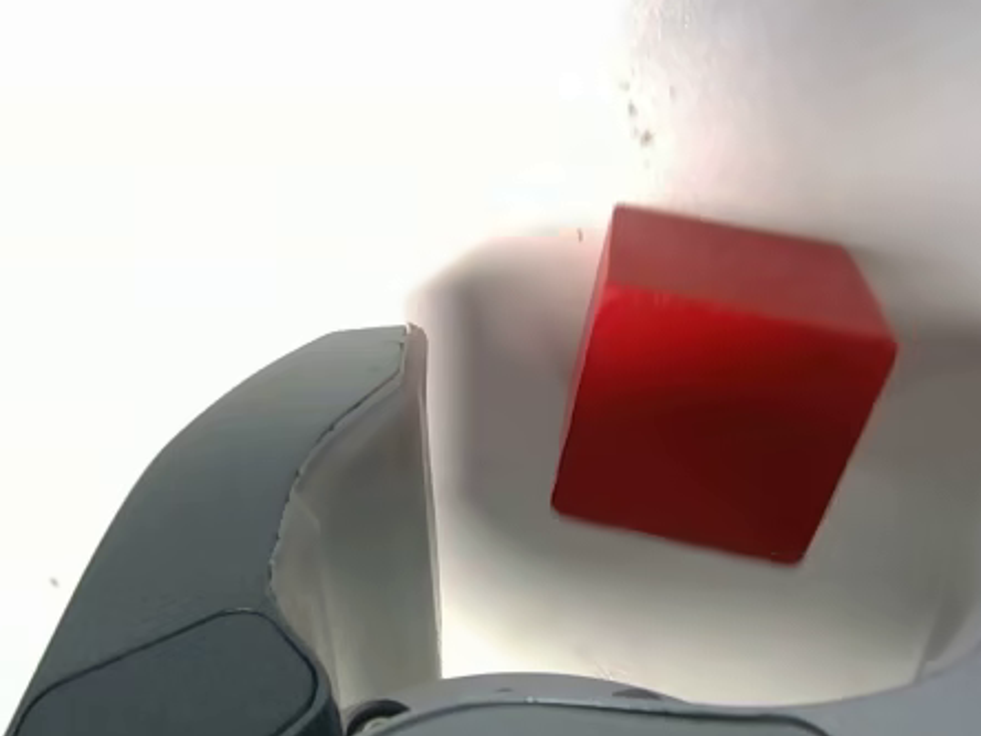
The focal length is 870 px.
Operator: To grasp the red cube near column 739, row 348, what opening width is needed? Report lengths in centimetres. Roughly is fine.
Robot: About 4 cm.
